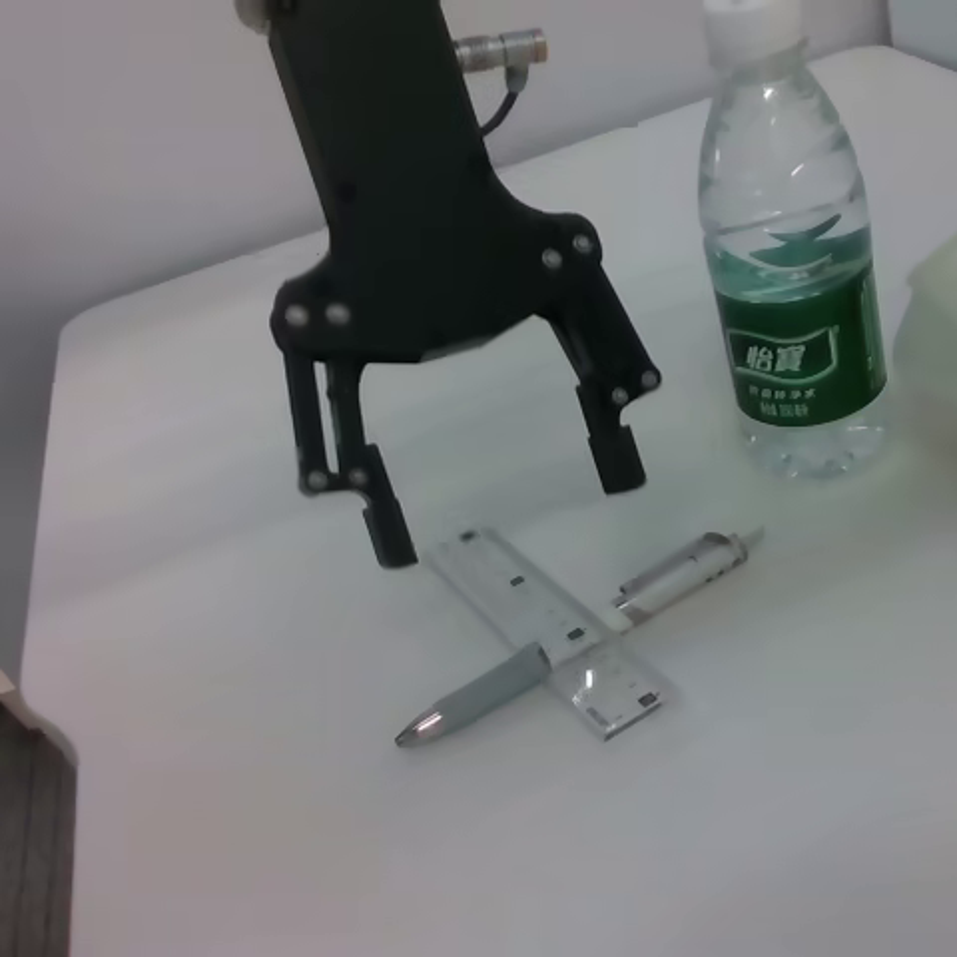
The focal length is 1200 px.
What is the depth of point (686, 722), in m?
0.38
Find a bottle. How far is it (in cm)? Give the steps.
Location: (792, 302)
Endpoints: (705, 246), (869, 226)
Apparent size = √((869 − 705)² + (246 − 226)²) = 165 px
Actual size ≈ 5.8 cm
Distance = focal length × actual size ÷ apparent size = 1200 × 5.8 ÷ 165 = 42.2 cm
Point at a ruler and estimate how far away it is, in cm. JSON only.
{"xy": [523, 595], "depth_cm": 44.8}
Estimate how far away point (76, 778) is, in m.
0.42
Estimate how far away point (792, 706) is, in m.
0.38
